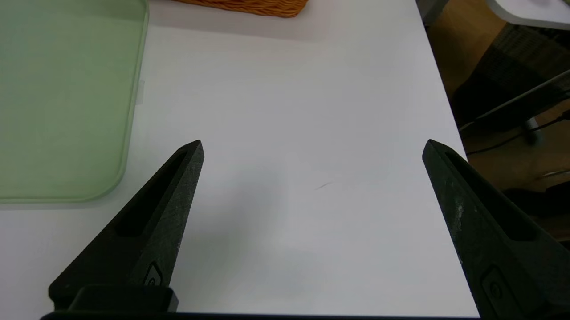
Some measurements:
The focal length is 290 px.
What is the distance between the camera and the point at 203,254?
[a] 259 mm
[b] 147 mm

a

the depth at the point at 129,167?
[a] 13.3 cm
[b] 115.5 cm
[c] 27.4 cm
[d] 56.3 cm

c

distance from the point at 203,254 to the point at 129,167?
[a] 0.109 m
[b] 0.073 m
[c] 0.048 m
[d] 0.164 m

a

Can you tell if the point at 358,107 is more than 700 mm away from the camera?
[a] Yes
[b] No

b

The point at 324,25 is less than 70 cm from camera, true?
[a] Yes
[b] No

a

